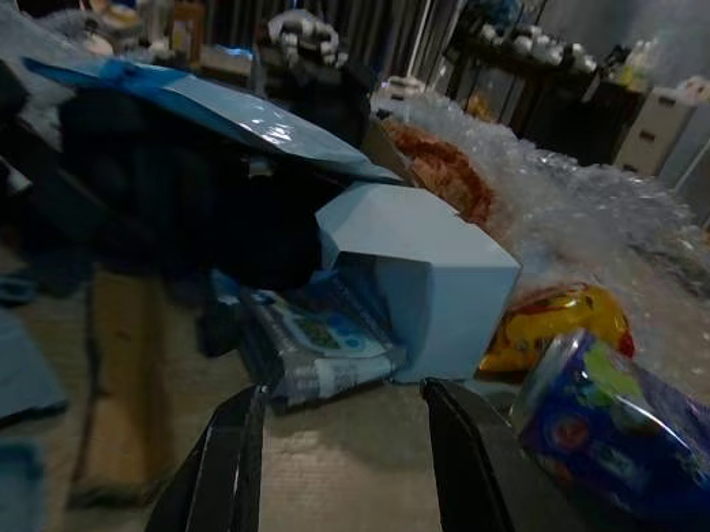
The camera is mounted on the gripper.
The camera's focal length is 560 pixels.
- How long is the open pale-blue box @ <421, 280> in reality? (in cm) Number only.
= 10.7
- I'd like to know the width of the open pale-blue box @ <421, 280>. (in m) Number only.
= 0.065
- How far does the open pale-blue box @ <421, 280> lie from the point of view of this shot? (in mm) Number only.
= 240
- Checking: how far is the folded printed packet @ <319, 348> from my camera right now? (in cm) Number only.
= 25.3
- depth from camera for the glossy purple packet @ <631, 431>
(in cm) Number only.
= 19.8
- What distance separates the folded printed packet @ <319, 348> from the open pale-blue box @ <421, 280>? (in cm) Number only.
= 5.5
